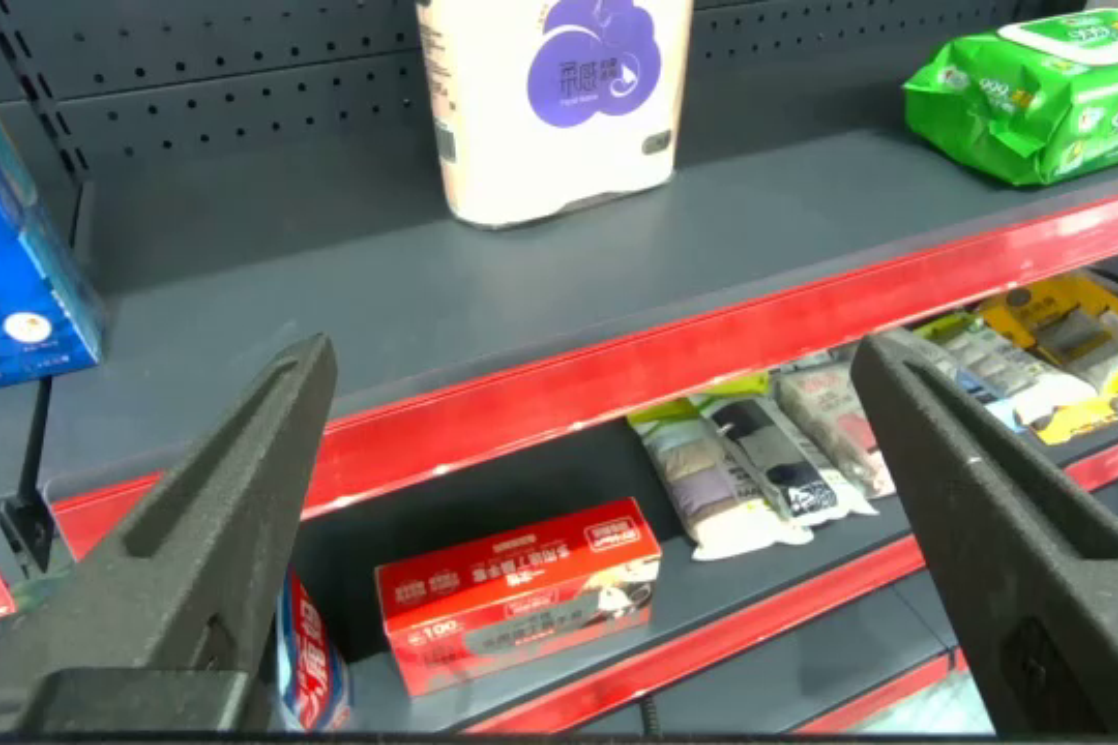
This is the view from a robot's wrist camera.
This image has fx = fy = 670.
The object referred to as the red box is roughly 238 mm long.
